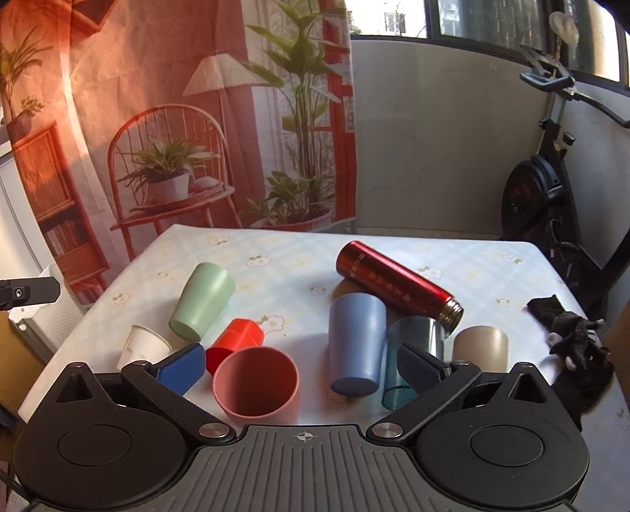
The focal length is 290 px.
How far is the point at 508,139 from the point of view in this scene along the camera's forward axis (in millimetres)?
1049

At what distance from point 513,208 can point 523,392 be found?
1.35 meters

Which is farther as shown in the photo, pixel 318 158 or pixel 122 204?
pixel 318 158

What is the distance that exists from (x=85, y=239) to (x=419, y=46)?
59.51 inches

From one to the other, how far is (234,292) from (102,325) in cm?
24.6

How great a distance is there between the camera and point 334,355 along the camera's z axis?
0.984 ft

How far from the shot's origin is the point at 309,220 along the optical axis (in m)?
1.14

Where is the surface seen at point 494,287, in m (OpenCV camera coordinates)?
(0.311, 0.020, 0.411)

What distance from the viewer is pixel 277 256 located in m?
0.54

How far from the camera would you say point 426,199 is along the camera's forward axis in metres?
1.36

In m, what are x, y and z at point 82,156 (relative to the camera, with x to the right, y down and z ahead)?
(-0.685, -0.361, 0.647)

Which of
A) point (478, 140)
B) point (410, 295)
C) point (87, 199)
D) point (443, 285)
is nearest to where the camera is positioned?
point (410, 295)

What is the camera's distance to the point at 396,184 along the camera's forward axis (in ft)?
4.44

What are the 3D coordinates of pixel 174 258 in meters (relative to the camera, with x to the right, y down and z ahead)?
(-0.270, -0.035, 0.559)

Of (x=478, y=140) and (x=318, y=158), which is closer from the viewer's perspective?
(x=318, y=158)

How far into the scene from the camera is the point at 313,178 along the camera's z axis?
3.445 feet

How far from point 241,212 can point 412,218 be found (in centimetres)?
89.4

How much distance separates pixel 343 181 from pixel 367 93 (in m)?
0.46

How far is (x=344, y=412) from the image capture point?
287 millimetres

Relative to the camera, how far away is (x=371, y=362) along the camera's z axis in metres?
0.28

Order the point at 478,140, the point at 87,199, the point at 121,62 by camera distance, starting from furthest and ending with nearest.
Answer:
the point at 478,140 → the point at 87,199 → the point at 121,62

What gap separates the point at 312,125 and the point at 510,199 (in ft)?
3.09

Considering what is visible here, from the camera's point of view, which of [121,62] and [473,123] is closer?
[121,62]
